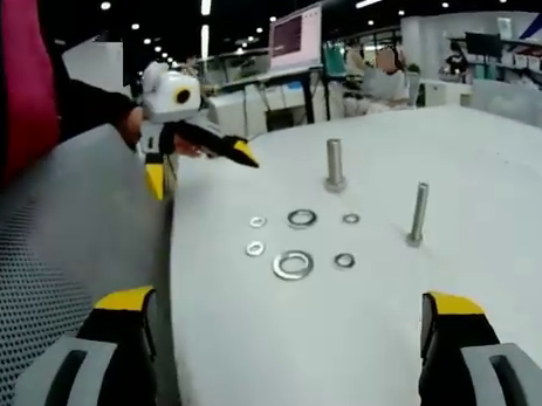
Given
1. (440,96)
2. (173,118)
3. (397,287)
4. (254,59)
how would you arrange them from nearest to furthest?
(397,287) → (173,118) → (440,96) → (254,59)

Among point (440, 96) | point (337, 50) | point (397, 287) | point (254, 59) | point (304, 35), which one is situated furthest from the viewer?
point (254, 59)

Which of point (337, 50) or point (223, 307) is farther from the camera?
point (337, 50)

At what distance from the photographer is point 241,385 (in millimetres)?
125

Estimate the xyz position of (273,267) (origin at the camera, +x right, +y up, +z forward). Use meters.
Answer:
(0.002, -0.058, 0.220)

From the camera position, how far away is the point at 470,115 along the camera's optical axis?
26.49 inches

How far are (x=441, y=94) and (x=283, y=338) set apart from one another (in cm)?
398.8

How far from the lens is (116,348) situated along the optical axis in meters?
0.083

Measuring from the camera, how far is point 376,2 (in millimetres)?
3592

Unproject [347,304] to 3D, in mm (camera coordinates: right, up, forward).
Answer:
(56, -77, 170)

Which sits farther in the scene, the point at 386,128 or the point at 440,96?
the point at 440,96

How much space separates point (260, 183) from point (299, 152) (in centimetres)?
14.7

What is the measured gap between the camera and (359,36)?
422.5 cm

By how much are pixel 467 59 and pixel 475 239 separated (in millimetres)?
5000

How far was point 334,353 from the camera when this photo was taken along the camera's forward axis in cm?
13.6

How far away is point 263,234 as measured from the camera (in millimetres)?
266

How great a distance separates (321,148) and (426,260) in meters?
0.354

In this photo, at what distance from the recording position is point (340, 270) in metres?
0.203

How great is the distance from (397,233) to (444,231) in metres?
0.054

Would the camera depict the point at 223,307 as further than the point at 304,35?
No

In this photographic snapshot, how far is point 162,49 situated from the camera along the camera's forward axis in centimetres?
404.5

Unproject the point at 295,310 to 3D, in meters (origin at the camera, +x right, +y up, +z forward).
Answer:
(0.018, -0.081, 0.174)

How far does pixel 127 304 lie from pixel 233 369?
7.9 cm
